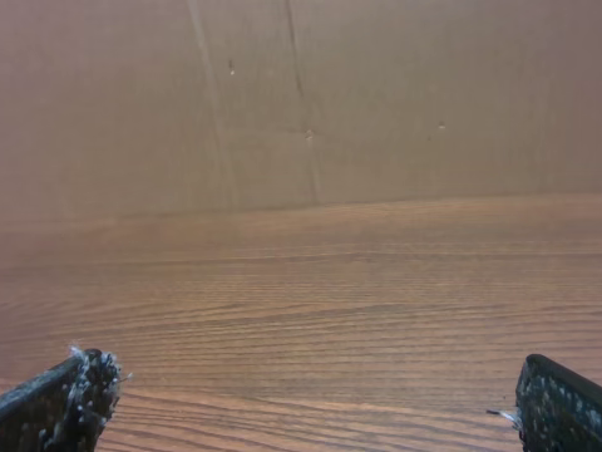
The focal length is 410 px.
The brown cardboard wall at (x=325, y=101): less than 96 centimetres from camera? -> yes
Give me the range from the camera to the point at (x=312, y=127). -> Its depth is about 60.6 centimetres.
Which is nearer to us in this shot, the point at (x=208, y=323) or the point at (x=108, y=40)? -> The point at (x=208, y=323), it seems.
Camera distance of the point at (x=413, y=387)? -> It's 30.7 centimetres away.
